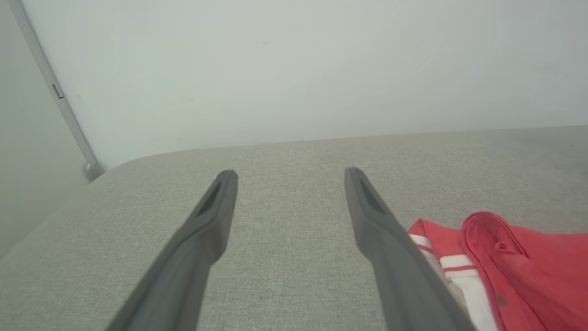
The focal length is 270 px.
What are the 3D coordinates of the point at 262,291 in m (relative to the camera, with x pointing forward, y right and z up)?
(0.236, -0.026, -0.107)

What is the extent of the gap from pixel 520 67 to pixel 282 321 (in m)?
0.75

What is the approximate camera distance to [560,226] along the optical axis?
251mm

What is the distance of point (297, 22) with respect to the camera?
0.60 meters

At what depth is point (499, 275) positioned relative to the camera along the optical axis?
184 mm

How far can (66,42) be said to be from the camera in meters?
0.66

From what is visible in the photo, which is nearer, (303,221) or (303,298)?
(303,298)

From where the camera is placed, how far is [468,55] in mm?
596

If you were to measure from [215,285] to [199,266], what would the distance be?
0.623 feet

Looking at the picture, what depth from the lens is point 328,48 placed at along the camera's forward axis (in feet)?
2.02

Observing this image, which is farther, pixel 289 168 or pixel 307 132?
pixel 307 132

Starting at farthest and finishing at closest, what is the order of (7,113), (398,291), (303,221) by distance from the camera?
1. (7,113)
2. (303,221)
3. (398,291)

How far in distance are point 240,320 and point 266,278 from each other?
0.04 meters

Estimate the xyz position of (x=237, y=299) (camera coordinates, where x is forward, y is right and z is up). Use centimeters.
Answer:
(23.3, -4.7, -11.3)

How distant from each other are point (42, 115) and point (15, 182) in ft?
0.58

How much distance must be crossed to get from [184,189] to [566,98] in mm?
883

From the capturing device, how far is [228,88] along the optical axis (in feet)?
2.25

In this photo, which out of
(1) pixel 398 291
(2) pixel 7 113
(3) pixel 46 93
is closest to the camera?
(1) pixel 398 291

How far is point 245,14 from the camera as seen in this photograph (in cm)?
60.0

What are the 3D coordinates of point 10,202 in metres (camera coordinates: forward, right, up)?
(0.599, -0.628, -0.082)

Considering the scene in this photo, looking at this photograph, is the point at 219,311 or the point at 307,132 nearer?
the point at 219,311

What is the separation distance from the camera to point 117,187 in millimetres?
430

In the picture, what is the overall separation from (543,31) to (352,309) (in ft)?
2.42
